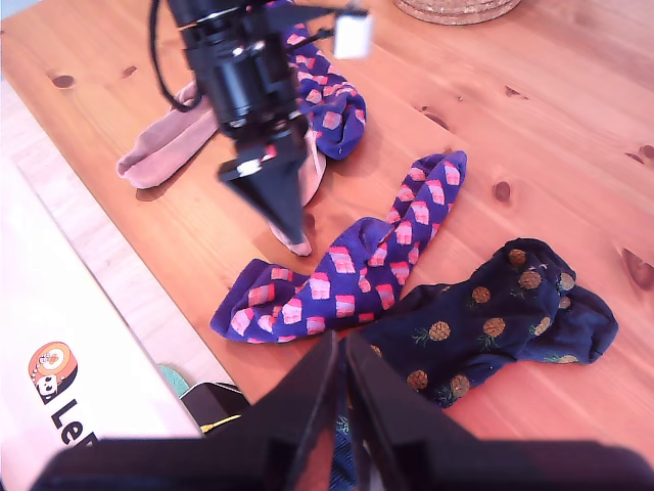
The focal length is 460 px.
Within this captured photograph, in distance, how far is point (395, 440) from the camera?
0.251 ft

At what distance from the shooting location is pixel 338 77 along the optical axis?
504mm

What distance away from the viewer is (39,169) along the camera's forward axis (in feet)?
1.663

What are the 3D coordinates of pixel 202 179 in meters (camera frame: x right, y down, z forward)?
(-0.136, -0.071, 0.480)

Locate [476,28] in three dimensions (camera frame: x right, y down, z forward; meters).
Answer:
(0.174, -0.268, 0.568)

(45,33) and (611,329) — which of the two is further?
(45,33)

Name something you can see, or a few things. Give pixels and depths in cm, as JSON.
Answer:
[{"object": "table", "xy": [531, 92], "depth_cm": 50.3}, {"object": "navy sock", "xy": [347, 271], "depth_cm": 36.0}]

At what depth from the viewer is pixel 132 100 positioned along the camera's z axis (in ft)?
1.815

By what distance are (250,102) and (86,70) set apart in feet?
1.396

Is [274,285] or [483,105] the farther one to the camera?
[483,105]

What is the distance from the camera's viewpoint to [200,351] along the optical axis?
0.384 m

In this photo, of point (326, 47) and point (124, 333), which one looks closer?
point (124, 333)

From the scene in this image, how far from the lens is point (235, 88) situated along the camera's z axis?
0.927ft

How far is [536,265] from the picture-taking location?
1.179 ft

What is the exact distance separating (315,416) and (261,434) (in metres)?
0.013

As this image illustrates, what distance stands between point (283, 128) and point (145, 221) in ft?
0.784

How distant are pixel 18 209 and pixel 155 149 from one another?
0.476ft

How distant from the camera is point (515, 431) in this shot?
33.2 cm
